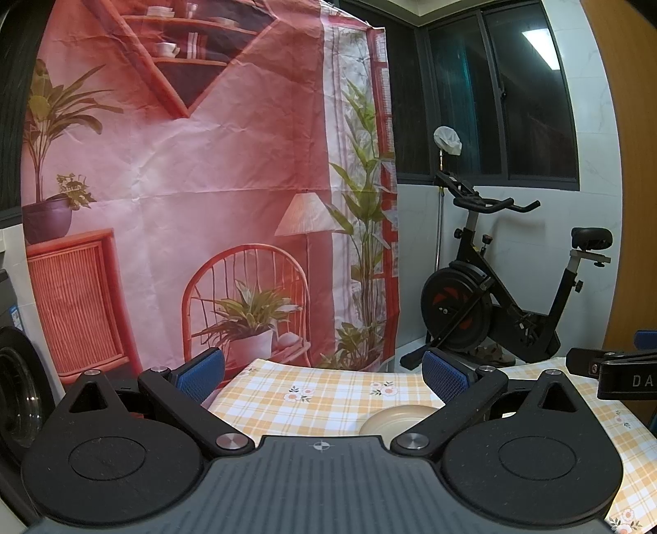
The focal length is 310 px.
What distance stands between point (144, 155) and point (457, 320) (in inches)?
61.36

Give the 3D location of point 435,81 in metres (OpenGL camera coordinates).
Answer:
(0.809, 1.404, -1.750)

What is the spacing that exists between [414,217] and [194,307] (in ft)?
4.647

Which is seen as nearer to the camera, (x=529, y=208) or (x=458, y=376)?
(x=458, y=376)

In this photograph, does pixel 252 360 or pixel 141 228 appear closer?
pixel 141 228

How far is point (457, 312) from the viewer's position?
1.520 meters

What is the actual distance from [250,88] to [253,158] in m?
0.202

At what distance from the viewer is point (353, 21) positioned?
893mm

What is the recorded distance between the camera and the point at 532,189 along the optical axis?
128.7 centimetres

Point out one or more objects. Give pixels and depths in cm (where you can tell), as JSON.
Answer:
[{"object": "dark window", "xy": [513, 95]}, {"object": "pink printed backdrop", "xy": [184, 164], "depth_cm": 62.4}]

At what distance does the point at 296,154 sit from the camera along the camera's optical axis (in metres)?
0.838

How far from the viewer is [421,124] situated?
5.989 feet

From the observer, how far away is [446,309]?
5.201 ft

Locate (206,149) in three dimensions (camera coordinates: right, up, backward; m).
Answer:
(-0.276, 0.308, -0.652)

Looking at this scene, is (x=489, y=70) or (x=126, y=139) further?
(x=489, y=70)

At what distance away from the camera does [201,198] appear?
0.669 metres

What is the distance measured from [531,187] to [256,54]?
1435 millimetres

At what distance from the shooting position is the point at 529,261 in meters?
1.380
